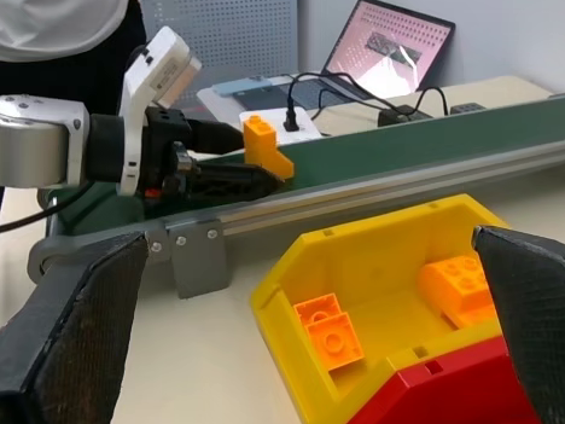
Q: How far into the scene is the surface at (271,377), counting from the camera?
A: Its depth is about 31.7 centimeters.
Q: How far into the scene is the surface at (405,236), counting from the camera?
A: Its depth is about 34.1 centimeters.
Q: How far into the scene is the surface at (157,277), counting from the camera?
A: Its depth is about 39.5 centimeters.
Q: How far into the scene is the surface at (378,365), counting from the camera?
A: Its depth is about 23.4 centimeters.
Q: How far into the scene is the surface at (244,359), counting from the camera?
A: Its depth is about 32.8 centimeters.
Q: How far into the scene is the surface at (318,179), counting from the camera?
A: Its depth is about 39.3 centimeters.
